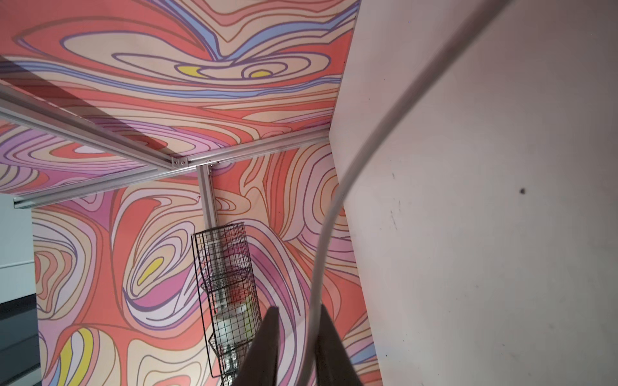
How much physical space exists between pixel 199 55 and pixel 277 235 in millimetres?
443

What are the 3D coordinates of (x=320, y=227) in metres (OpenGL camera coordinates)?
(0.066, -0.096, -0.614)

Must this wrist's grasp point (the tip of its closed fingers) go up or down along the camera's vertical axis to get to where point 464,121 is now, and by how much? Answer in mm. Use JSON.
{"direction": "up", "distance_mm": 86}

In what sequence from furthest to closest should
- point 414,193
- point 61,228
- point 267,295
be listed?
point 61,228
point 267,295
point 414,193

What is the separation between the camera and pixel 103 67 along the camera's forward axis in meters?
0.295

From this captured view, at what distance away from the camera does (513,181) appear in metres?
0.096

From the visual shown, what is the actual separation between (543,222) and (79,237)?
0.956 m

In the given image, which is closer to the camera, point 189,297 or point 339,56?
point 339,56

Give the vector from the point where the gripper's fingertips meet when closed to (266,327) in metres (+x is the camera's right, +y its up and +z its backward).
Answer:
(-0.009, 0.006, 0.019)

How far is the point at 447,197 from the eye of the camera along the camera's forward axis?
143mm

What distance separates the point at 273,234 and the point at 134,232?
0.418 m

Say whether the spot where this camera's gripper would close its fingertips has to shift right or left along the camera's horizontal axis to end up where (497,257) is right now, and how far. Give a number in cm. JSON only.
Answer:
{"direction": "right", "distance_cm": 10.6}

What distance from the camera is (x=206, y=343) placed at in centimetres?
59.5

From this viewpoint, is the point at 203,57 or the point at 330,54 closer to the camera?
the point at 203,57

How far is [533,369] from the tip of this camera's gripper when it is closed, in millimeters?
121

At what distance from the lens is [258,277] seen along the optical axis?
614mm

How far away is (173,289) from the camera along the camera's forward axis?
62.3cm

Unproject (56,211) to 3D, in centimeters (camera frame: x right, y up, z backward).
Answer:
(-74.5, -5.5, -66.8)

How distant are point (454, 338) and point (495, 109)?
161mm

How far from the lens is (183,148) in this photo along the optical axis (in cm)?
58.5

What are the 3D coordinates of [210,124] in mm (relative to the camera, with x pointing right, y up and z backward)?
(-197, 145, -495)

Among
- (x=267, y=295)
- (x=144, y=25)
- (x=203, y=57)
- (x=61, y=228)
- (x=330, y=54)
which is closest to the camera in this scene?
(x=144, y=25)

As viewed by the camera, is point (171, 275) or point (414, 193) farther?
point (171, 275)

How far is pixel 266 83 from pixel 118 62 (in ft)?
0.691

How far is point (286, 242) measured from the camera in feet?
2.026

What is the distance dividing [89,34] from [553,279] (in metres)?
0.431

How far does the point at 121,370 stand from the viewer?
2.005 ft
